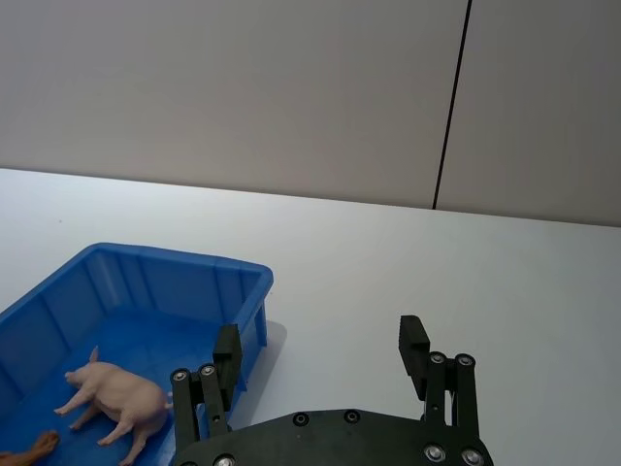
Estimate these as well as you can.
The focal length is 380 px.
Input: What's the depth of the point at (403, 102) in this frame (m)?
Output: approx. 0.475 metres
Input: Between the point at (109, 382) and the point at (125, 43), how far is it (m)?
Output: approx. 0.451 metres
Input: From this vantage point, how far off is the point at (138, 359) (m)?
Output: approx. 0.322 metres
